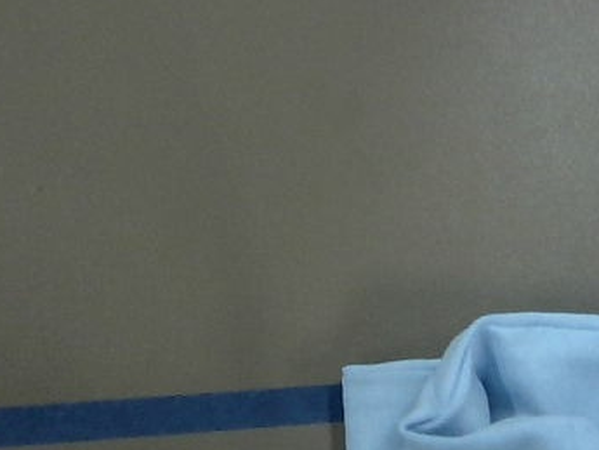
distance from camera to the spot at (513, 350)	206 mm.
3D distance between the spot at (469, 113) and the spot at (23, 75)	131 mm.
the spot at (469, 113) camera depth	241 mm.
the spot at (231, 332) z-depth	219 mm.
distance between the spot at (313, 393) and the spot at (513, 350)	54 mm.
